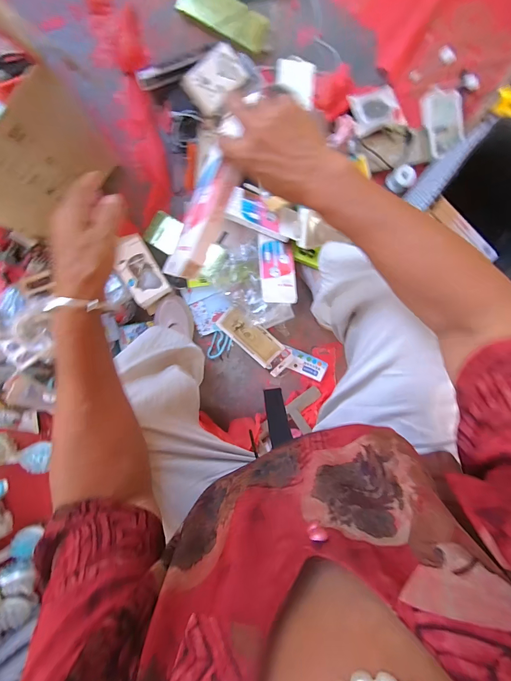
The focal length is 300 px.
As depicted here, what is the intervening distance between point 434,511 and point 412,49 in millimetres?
1023

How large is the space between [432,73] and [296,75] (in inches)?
13.86

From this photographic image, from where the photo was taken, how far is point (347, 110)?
0.705 m

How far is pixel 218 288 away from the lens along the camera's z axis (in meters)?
0.702

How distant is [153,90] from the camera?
675mm

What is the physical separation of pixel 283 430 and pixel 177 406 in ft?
0.489

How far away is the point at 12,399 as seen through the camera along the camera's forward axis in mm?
669

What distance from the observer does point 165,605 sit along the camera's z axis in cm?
19.2

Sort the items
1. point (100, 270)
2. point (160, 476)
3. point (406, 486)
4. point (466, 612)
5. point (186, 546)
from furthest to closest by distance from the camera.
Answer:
point (160, 476)
point (100, 270)
point (186, 546)
point (406, 486)
point (466, 612)

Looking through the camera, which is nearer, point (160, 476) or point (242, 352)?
point (160, 476)

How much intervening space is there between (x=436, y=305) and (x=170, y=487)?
1.069ft

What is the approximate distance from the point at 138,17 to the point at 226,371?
2.730ft

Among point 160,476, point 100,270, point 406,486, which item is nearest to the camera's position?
point 406,486

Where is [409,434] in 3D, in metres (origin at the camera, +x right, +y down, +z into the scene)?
(0.182, 0.110, 0.357)

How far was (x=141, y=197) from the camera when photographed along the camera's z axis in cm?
72.8

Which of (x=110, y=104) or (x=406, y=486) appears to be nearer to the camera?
(x=406, y=486)

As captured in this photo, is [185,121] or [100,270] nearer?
[100,270]

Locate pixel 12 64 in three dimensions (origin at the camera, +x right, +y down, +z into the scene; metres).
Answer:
(-0.383, -0.434, 0.478)

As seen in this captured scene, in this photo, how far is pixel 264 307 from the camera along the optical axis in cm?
71.9

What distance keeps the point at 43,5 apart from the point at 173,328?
772mm

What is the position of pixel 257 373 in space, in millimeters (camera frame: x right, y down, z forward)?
(6, 87, 793)

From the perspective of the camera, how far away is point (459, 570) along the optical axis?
13.5 cm

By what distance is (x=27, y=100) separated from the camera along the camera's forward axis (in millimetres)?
456
